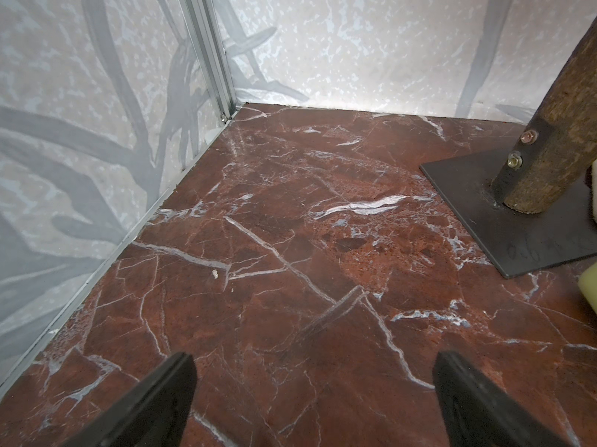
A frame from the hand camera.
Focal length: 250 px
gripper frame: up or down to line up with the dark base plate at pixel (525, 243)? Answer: Down.
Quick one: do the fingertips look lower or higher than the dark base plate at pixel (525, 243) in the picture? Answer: Lower.
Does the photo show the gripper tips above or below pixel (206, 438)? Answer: Above.
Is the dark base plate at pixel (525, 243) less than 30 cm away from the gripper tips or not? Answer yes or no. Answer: Yes.
